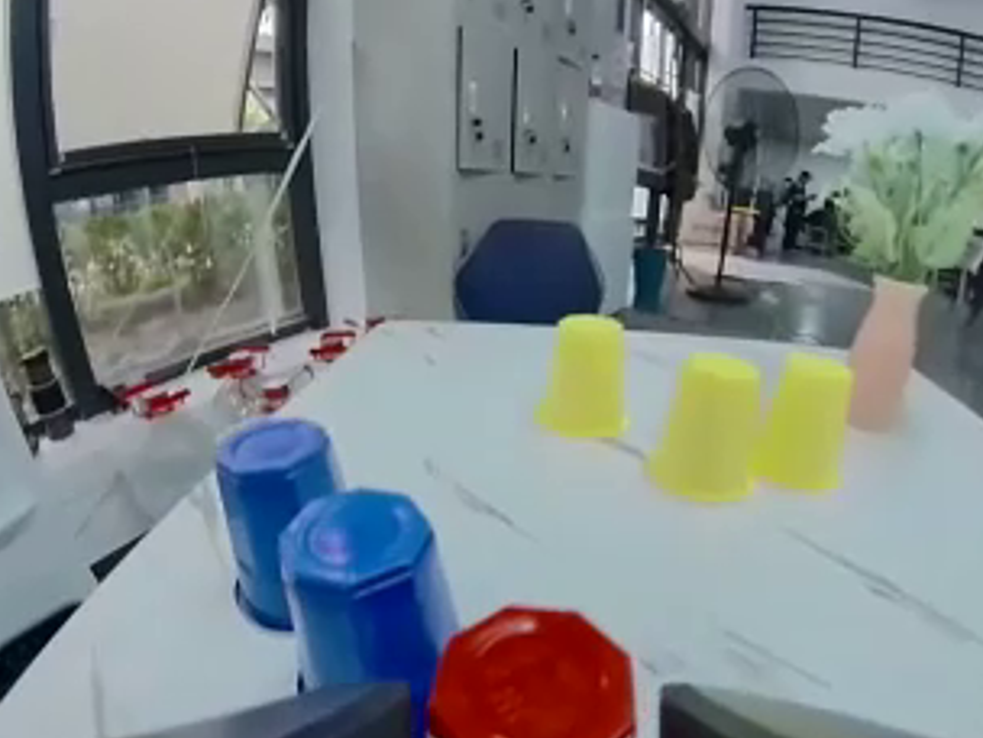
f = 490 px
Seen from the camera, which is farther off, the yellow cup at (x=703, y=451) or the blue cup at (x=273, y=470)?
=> the yellow cup
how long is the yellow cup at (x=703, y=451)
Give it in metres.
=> 0.088 m
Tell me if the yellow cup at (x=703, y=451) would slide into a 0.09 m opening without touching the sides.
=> yep
